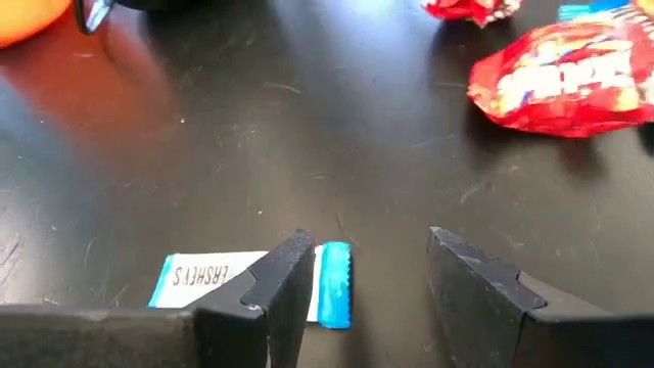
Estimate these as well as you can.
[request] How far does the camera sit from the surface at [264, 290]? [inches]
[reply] I'd estimate 2.6 inches.
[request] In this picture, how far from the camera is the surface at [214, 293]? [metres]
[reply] That's 0.065 metres.
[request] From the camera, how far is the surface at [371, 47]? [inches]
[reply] It's about 8.3 inches away.
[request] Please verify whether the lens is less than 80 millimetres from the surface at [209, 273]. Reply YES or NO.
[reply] NO
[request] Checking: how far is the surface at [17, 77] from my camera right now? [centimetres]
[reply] About 31.4 centimetres from the camera.
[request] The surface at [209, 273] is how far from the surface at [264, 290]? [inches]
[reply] Around 3.6 inches.
